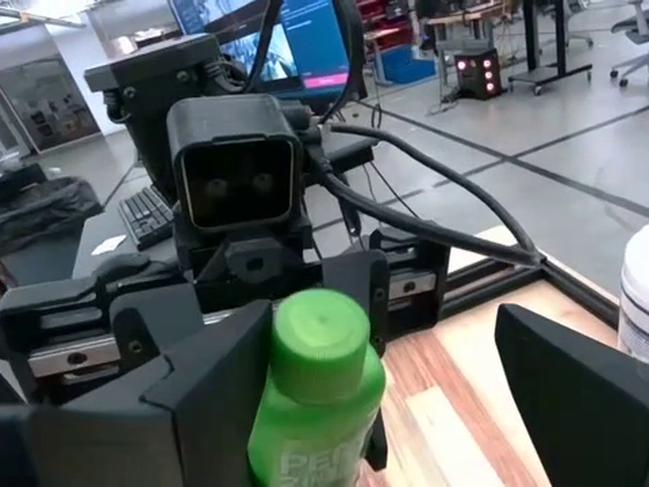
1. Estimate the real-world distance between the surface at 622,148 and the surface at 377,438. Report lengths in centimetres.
I'd say 360.4cm.
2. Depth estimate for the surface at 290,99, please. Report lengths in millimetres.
About 1025mm from the camera.
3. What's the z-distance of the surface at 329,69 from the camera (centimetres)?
85.6cm from the camera.
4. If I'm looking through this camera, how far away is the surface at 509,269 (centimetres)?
Estimated at 67.2cm.
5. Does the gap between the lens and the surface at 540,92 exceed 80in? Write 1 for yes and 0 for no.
1
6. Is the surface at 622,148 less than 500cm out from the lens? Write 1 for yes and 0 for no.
1
